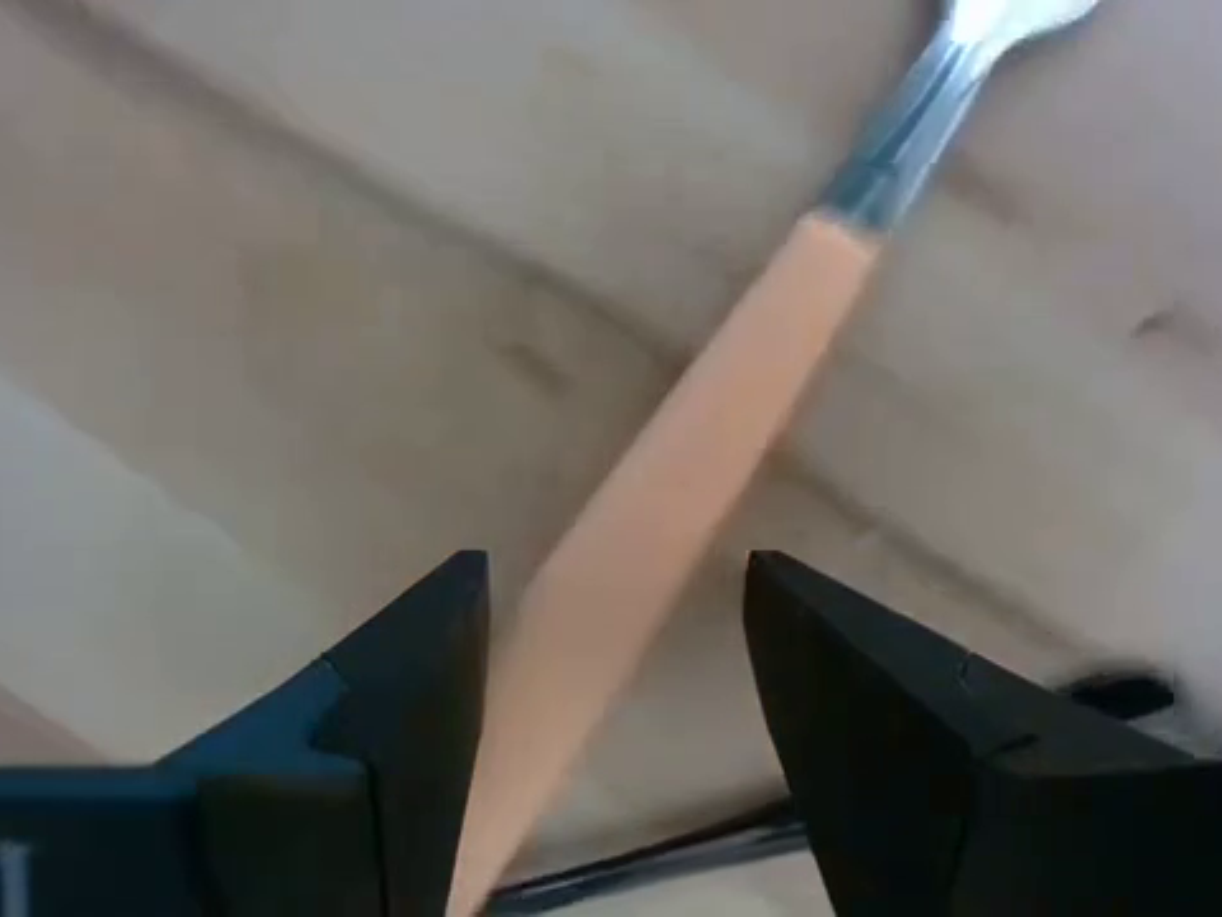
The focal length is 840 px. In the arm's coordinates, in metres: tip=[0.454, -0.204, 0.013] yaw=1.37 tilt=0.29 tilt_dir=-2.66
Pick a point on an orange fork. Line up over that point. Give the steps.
Orange fork: at (696, 485)
Going straight down, the gripper lands at: (639, 599)
Gap right in the image ~ 0.007 m
Gap up in the image ~ 0.017 m
Image right, in the arm's axes = (cos(yaw), sin(yaw)) = (cos(1.37), sin(1.37)) = (0.199, 0.980)
Image up, in the arm's axes = (-sin(yaw), cos(yaw)) = (-0.980, 0.199)
Move = gap right * image right + gap up * image up = 0.007 * (0.199, 0.980) + 0.017 * (-0.980, 0.199) = (-0.015, 0.010) m
New position = tip + move = (0.454, -0.204) + (-0.015, 0.010) = (0.439, -0.194) m
Length of the move = sqrt((-0.015)**2 + 0.010**2) = 0.018 m
Lined up already (within 0.02 m)? 0.018 < 0.02, so yes
